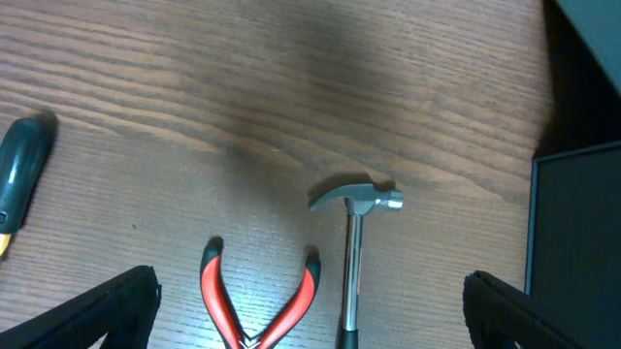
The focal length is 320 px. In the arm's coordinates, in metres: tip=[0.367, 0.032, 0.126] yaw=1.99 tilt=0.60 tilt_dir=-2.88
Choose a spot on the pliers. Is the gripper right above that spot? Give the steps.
Pliers: at (220, 310)
Where the gripper would land: (290, 246)
Offset right in the image ~ -0.046 m
Offset up in the image ~ -0.041 m
Image right, in the arm's axes = (cos(yaw), sin(yaw)) = (cos(1.99), sin(1.99)) = (-0.407, 0.913)
Image up, in the arm's axes = (-sin(yaw), cos(yaw)) = (-0.913, -0.407)
Move = offset right * image right + offset up * image up = -0.046 * (-0.407, 0.913) + (-0.041) * (-0.913, -0.407) = (0.056, -0.025) m
Goal = tip + move = (0.367, 0.032) + (0.056, -0.025) = (0.423, 0.007) m
Length of the move = sqrt(0.056**2 + (-0.025)**2) = 0.061 m
Lined up (within 0.02 m)? 0.061 >= 0.02, so no
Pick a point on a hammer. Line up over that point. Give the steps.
Hammer: at (361, 194)
Where the gripper would land: (290, 246)
Offset right in the image ~ 0.050 m
Offset up in the image ~ 0.038 m
Image right, in the arm's axes = (cos(yaw), sin(yaw)) = (cos(1.99), sin(1.99)) = (-0.407, 0.913)
Image up, in the arm's axes = (-sin(yaw), cos(yaw)) = (-0.913, -0.407)
Move = offset right * image right + offset up * image up = 0.050 * (-0.407, 0.913) + 0.038 * (-0.913, -0.407) = (-0.055, 0.030) m
Goal = tip + move = (0.367, 0.032) + (-0.055, 0.030) = (0.312, 0.062) m
Length of the move = sqrt((-0.055)**2 + 0.030**2) = 0.063 m
Lined up before the move (within 0.02 m)? 0.063 >= 0.02, so no
